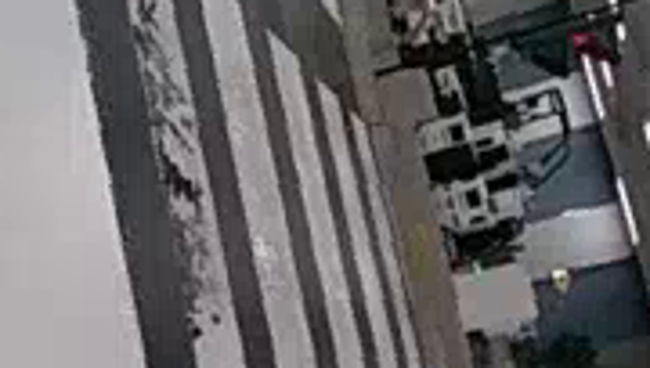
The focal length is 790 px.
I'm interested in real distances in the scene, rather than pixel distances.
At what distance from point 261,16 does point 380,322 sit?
2.15 meters

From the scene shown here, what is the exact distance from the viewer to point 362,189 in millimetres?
5762

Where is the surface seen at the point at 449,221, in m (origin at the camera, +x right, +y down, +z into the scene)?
(1.371, 0.453, 9.272)

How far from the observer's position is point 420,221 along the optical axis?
741.2 centimetres

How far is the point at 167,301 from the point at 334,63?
3.94 meters

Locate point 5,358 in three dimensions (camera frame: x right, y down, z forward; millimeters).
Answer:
(-184, 100, 424)

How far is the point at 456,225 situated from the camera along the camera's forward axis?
30.482 feet

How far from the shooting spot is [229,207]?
9.987ft

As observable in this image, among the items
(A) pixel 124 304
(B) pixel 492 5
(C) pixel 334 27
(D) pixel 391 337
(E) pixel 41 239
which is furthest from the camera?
(B) pixel 492 5

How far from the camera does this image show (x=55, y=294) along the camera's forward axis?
0.49m

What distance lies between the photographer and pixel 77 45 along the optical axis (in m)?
0.61

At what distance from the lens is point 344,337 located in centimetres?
422.8

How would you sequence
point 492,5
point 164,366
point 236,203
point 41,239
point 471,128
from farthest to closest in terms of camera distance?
point 492,5
point 471,128
point 236,203
point 164,366
point 41,239

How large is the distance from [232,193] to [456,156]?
6.44m

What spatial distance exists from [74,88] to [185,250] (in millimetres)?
1998

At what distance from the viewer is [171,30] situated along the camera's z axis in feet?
9.77

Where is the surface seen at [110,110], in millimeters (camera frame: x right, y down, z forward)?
(-643, -222, 2306)

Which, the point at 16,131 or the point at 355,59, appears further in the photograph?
the point at 355,59

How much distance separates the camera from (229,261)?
2.89 meters

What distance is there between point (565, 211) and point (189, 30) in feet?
40.35

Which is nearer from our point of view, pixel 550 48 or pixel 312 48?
pixel 312 48

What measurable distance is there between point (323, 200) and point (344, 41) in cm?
254.0

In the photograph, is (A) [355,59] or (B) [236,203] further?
(A) [355,59]
